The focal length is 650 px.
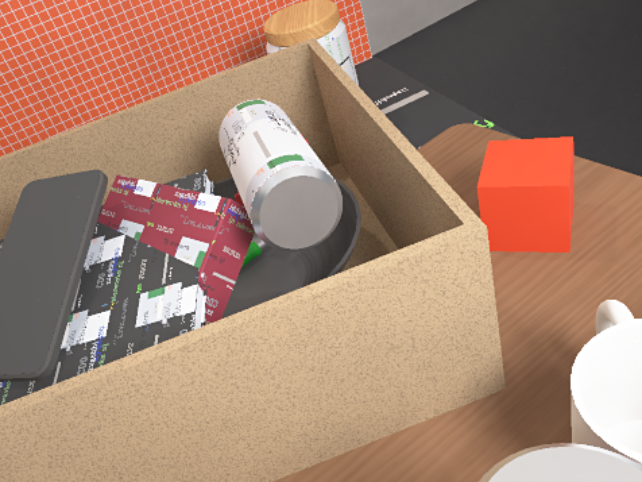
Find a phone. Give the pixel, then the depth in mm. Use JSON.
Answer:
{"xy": [34, 280], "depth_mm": 394}

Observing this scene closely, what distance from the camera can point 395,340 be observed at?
33.0cm

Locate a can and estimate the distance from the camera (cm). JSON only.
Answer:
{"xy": [279, 177], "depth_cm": 35.0}

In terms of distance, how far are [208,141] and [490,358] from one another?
0.314m

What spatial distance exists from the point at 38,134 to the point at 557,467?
65.0 cm

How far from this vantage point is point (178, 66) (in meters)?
0.726

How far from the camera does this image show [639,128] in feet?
6.994

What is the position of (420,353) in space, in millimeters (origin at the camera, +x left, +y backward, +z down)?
(-52, -341, 58)

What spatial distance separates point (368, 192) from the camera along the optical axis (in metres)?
0.521

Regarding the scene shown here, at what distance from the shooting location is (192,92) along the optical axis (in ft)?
1.746

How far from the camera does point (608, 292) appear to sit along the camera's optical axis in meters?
0.414

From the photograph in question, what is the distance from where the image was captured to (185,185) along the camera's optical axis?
438 millimetres

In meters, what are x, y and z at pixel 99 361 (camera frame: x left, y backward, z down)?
(0.124, -0.356, 0.067)

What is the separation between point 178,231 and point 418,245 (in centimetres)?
16.2

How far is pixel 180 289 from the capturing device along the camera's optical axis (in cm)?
37.2

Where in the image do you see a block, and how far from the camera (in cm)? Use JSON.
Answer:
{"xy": [528, 195], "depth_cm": 43.0}
